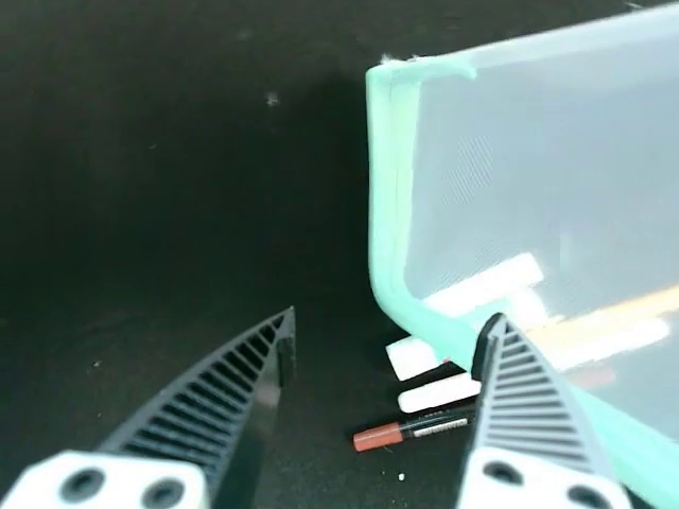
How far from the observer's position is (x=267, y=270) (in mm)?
256

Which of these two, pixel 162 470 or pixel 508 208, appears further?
pixel 508 208

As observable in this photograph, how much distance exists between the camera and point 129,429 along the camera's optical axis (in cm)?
8.7

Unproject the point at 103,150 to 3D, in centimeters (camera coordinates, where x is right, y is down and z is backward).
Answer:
(-13.5, -5.9, -27.7)

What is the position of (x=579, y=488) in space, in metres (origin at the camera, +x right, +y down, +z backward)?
(0.036, 0.035, -0.071)

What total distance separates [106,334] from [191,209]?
0.084m

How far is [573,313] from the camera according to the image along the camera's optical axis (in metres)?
0.234

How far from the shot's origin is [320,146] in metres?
0.256

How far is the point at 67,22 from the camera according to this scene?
0.283 m

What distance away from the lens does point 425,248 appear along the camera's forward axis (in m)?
0.243

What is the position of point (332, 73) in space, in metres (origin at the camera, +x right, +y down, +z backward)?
(-0.003, -0.097, -0.259)

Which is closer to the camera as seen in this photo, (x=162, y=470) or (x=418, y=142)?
(x=162, y=470)

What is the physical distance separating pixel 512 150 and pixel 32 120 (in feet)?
0.897

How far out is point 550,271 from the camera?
0.242 meters

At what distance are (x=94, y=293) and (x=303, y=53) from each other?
177 mm

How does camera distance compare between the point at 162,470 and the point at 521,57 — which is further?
the point at 521,57

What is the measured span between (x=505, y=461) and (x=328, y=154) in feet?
0.662

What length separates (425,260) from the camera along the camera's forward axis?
243mm

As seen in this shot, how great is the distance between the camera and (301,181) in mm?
257

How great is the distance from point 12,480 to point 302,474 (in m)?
0.168

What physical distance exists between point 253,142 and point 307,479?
0.181 metres
